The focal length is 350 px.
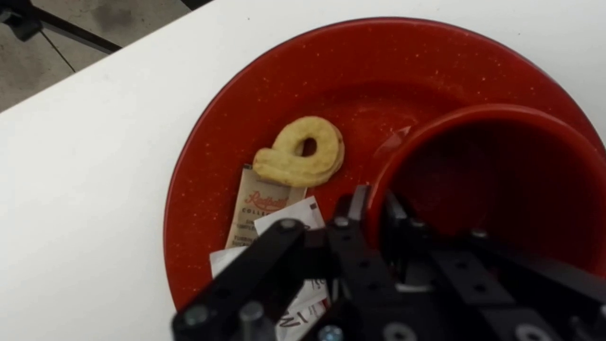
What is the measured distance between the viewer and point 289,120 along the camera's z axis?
21.9cm

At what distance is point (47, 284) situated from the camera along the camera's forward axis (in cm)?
26.0

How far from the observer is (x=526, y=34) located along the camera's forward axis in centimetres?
21.2

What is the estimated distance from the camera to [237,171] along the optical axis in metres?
0.227

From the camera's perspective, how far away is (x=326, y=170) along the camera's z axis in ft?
0.702

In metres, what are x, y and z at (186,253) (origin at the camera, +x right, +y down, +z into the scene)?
(-0.077, 0.054, 0.228)

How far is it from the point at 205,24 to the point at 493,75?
179 mm

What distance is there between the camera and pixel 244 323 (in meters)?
0.084

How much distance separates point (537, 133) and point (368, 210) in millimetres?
76

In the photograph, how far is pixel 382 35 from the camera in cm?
19.4

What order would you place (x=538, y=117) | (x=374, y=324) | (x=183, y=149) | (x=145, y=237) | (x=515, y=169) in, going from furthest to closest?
(x=145, y=237), (x=183, y=149), (x=515, y=169), (x=538, y=117), (x=374, y=324)

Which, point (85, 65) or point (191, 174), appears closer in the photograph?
point (191, 174)

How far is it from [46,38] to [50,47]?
0.029 meters

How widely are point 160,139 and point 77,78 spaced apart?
0.237 feet

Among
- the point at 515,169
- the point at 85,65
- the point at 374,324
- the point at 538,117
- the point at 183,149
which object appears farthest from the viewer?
the point at 85,65

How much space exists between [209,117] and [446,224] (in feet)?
0.533

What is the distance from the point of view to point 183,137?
0.239 metres

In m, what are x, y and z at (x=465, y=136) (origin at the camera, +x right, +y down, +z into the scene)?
(0.096, -0.021, 0.206)

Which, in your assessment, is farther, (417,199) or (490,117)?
(417,199)

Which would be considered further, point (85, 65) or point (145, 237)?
point (85, 65)

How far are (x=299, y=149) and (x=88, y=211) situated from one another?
16.1cm

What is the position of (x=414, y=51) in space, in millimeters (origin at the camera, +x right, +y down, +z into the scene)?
(63, -67, 196)

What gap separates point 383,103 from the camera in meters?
0.216
